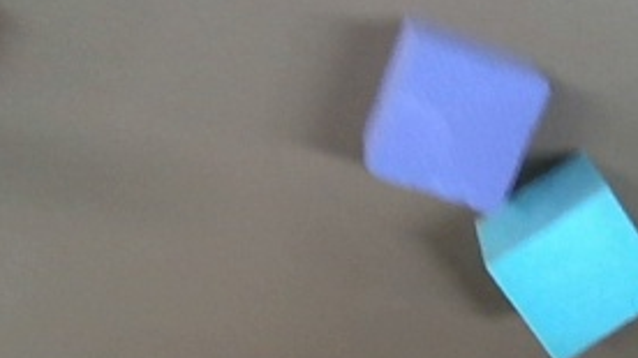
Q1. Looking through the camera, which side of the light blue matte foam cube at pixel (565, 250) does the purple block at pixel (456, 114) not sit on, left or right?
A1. right

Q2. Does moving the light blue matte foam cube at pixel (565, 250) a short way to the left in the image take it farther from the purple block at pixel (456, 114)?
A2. no

